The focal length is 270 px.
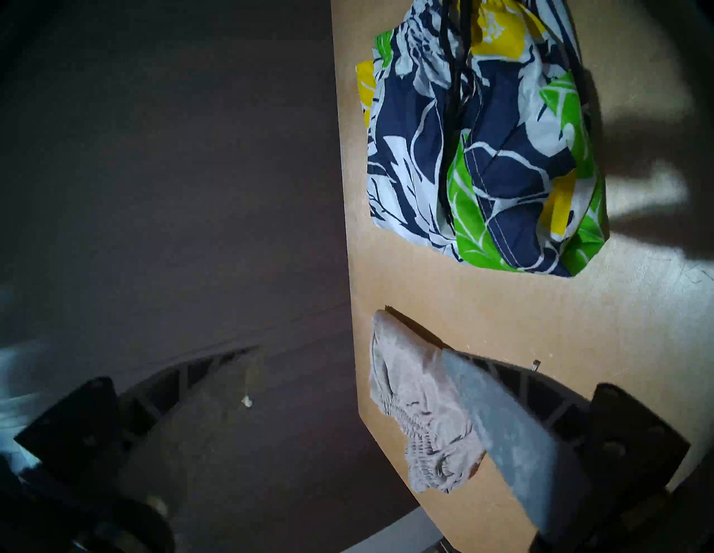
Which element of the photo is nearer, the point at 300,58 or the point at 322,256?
the point at 300,58

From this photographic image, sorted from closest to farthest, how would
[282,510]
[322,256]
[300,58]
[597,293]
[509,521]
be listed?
1. [597,293]
2. [509,521]
3. [300,58]
4. [322,256]
5. [282,510]

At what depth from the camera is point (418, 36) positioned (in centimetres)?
18.4

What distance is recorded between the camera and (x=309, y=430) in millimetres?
1520

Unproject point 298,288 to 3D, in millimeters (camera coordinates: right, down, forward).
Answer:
(-226, 57, 1120)

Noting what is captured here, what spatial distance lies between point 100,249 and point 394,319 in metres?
0.925

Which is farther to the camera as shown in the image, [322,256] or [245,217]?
[322,256]

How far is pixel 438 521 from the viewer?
1.736 ft

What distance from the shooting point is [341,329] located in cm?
131.5

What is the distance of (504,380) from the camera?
0.258 feet

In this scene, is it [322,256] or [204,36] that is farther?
[322,256]

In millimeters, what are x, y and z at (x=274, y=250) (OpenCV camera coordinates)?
(-293, -89, 1010)

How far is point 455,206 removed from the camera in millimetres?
206

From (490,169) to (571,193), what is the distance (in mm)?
55

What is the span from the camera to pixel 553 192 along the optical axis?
165mm

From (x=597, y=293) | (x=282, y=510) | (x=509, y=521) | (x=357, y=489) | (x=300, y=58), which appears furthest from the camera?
(x=357, y=489)

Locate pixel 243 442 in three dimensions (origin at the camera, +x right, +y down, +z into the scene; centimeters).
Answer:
(-58.1, 88.6, 133.0)

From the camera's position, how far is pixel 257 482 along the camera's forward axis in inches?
59.79

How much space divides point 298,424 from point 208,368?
1.610m

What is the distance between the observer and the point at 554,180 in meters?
0.162

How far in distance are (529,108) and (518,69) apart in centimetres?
2.6

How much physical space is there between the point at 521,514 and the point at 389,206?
456 millimetres

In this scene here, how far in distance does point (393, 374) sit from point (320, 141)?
32.22 inches
